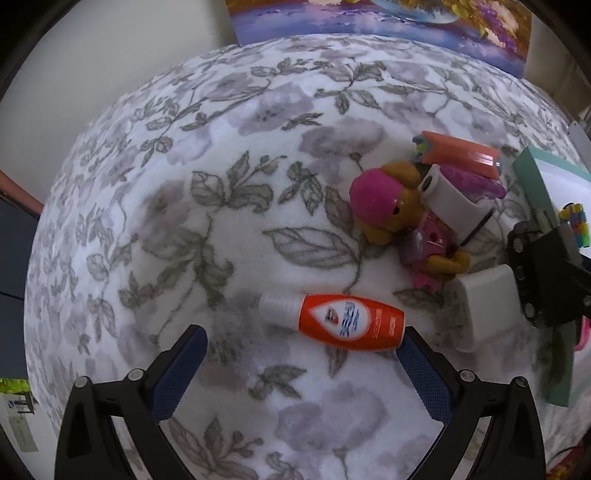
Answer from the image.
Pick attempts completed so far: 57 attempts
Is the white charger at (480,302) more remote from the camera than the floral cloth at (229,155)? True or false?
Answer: False
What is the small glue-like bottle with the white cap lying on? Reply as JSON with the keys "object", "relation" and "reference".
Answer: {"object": "small bottle with white cap", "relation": "on", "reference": "floral cloth"}
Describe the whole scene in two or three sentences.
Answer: A round surface is covered with a pale cloth patterned with grey flowers and leaves. A small bottle lies near the middle, with a cluster of toys and other small items to its right. Two black gripper fingers reach in from the bottom of the view.
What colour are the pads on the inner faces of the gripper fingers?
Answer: The pads are dark blue.
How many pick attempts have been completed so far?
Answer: 57 pick attempts have been completed so far.
